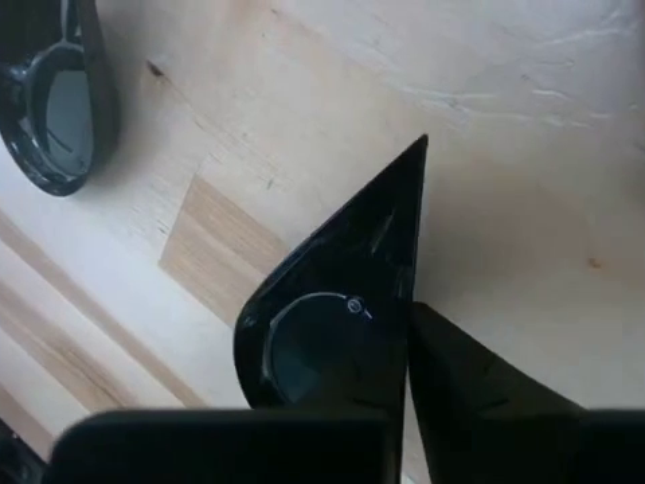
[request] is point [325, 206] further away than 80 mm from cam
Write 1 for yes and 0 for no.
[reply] 1
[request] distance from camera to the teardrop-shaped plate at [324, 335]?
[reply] 10.6 cm from the camera.
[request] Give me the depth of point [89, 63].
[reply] About 12.9 cm from the camera.
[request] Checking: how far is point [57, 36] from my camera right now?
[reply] About 13.0 cm.
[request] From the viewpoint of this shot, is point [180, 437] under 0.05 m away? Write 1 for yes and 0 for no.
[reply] 1
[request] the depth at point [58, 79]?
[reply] Roughly 13.7 cm.
